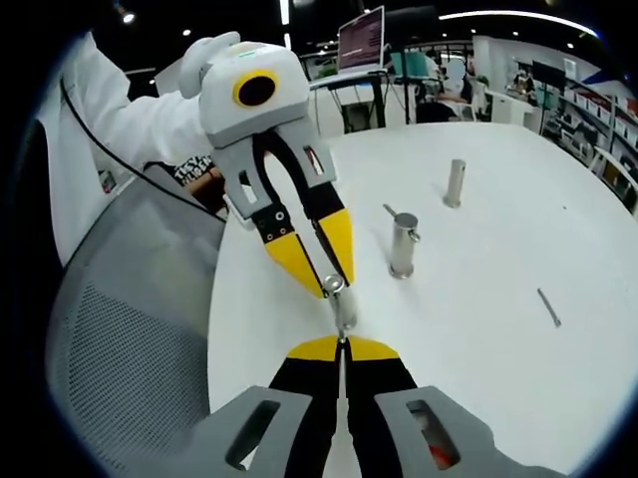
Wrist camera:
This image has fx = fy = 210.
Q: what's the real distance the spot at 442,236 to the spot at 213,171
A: 917 mm.
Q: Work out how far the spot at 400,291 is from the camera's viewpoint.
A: 186 mm.
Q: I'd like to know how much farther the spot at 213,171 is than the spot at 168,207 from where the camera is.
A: 553 mm.
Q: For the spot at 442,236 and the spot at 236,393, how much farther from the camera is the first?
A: 85 mm.
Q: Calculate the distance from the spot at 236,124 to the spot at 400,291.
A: 189 mm.
